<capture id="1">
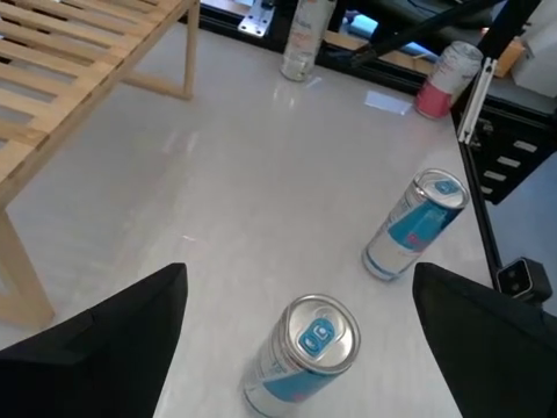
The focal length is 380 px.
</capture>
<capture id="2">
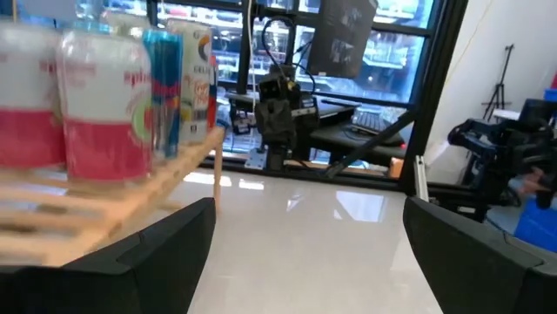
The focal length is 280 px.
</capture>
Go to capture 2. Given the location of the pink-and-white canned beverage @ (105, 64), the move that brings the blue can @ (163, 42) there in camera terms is 14 millimetres left, 43 millimetres down and 66 millimetres back.
